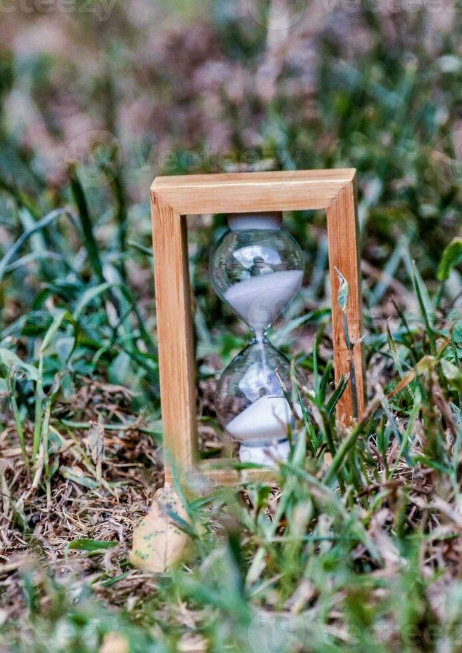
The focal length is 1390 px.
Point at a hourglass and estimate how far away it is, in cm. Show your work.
Position in the image: (254, 299)
Edge pixels: (222, 480), (267, 174)
Size in pixels = √((267 - 222)² + (480 - 174)²) = 309 px
Actual size ≈ 10.1 cm
Distance = focal length × actual size / size in pixels = 1390 × 10.1 / 309 = 45.4 cm
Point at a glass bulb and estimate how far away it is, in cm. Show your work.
Position in the image: (258, 301)
Edge pixels: (256, 215), (258, 461)
Size in pixels = √((258 - 256)² + (461 - 215)²) = 246 px
Actual size ≈ 8.1 cm
Distance = focal length × actual size / size in pixels = 1390 × 8.1 / 246 = 45.8 cm
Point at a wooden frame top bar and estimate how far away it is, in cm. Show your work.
Position in the image: (251, 190)
Edge pixels: (151, 196), (353, 180)
Size in pixels = √((353 - 151)² + (196 - 180)²) = 203 px
Actual size ≈ 6.5 cm
Distance = focal length × actual size / size in pixels = 1390 × 6.5 / 203 = 44.5 cm
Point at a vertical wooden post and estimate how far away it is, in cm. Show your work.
Position in the image: (175, 335)
Edge pixels: (167, 205), (169, 481)
Size in pixels = √((169 - 167)² + (481 - 205)²) = 276 px
Actual size ≈ 9.0 cm
Distance = focal length × actual size / size in pixels = 1390 × 9.0 / 276 = 45.3 cm
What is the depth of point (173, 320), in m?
0.451
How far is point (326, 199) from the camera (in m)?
0.442
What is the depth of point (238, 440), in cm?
47.2
